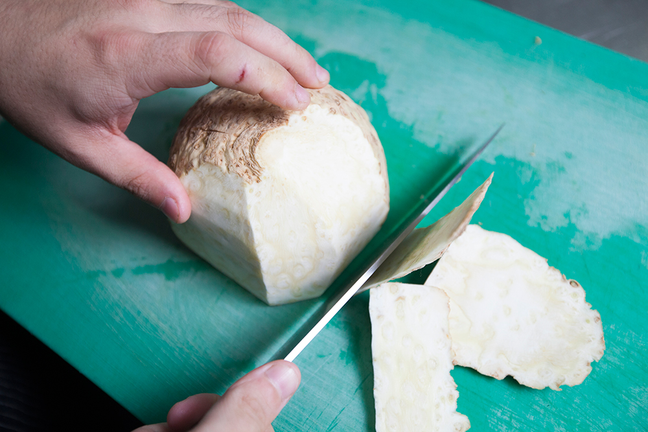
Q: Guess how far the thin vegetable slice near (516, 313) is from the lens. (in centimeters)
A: That's 25.2 centimeters.
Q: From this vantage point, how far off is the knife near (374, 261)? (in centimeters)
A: Approximately 23.8 centimeters.
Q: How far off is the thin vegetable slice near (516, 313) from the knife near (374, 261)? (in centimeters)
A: roughly 8.3 centimeters
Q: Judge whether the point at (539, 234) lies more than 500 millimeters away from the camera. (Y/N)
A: N
